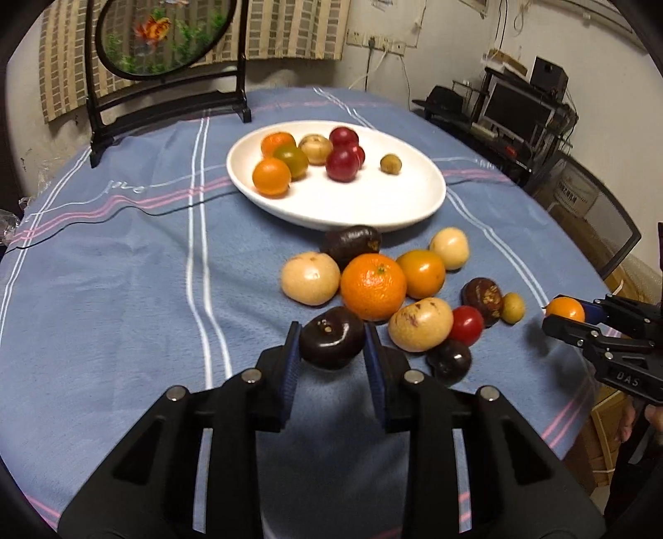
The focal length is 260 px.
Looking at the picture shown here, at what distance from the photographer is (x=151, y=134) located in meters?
0.369

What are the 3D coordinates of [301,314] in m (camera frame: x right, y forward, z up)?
(-0.020, 0.171, -0.035)

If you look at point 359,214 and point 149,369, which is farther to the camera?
point 359,214

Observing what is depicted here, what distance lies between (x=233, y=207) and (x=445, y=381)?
23.8 cm

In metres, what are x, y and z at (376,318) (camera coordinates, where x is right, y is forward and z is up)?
(0.030, 0.162, -0.036)

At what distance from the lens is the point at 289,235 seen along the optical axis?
22.3cm

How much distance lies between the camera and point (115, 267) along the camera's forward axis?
16.8cm

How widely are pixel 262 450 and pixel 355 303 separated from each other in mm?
107

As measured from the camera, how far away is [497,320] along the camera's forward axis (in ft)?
0.565

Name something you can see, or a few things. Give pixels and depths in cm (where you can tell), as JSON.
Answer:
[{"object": "white oval plate", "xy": [365, 207], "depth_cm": 26.1}, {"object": "black-framed oval screen", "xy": [165, 37]}, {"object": "dark purple fruit", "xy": [331, 341], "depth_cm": 10.3}]

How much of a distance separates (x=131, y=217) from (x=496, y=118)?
1.711 m

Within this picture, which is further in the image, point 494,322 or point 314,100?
point 314,100

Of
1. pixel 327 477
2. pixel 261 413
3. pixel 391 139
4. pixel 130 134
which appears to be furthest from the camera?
pixel 130 134

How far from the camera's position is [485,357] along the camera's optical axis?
16.4 cm

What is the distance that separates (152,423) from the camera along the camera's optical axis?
0.158 feet

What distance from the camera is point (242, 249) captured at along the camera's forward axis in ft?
0.682

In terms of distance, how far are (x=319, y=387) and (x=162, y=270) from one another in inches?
5.94

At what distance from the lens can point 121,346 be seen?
5.03 inches
